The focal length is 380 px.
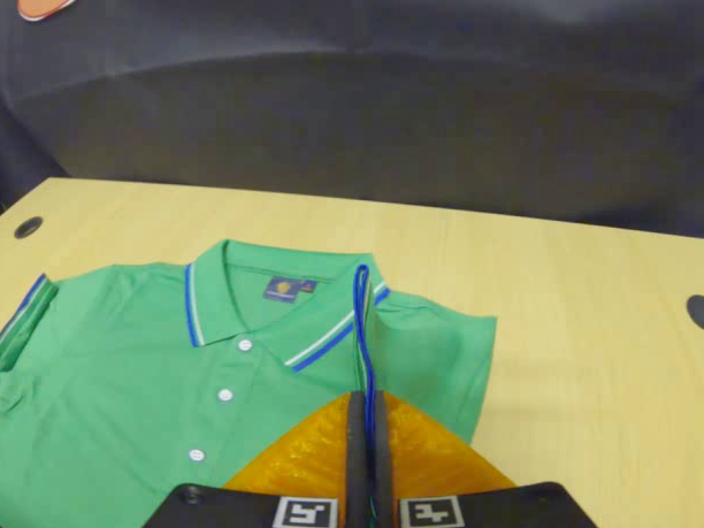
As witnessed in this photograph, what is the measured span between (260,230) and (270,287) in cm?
9.6

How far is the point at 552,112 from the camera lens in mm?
279

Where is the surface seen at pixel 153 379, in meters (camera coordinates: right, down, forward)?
(-0.142, 0.096, 0.225)

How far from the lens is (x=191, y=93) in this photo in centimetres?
33.8

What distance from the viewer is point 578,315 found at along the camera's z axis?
0.269 metres

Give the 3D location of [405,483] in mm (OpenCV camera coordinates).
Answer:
(14, 68, 82)

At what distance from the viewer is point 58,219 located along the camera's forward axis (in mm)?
394

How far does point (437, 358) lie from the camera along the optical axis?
0.246 m

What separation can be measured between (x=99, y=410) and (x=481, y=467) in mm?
247

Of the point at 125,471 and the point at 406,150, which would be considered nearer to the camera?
the point at 125,471

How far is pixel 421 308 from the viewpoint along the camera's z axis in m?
0.286

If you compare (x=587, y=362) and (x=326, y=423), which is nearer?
(x=326, y=423)

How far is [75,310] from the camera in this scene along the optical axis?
0.887ft

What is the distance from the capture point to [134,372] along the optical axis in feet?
0.745

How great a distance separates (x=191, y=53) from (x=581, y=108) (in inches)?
15.79

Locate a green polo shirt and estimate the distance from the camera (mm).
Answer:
(134, 400), 207 mm

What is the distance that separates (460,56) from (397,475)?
1.088 ft

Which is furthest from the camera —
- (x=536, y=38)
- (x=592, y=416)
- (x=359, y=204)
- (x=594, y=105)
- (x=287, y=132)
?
(x=359, y=204)

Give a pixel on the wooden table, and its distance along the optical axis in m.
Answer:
(605, 380), 0.215 m
